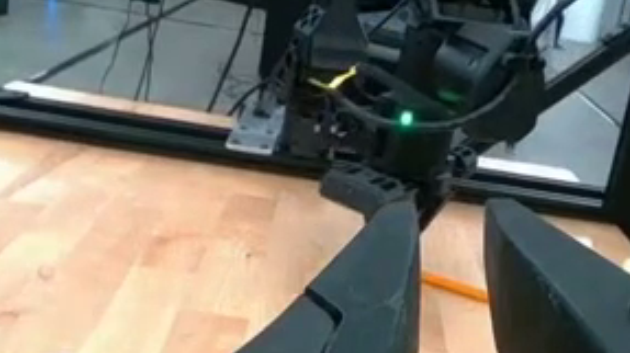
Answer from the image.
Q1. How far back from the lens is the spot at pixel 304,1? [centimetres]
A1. It's 123.2 centimetres away.

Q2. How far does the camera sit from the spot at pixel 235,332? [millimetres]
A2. The depth is 494 millimetres.

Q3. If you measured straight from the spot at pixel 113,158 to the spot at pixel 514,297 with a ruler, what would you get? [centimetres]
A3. I'd say 70.1 centimetres.

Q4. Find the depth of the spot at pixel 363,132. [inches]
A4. It's roughly 21.9 inches from the lens.

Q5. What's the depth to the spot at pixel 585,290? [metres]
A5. Maybe 0.072 metres.

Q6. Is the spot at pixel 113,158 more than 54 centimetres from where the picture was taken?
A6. yes

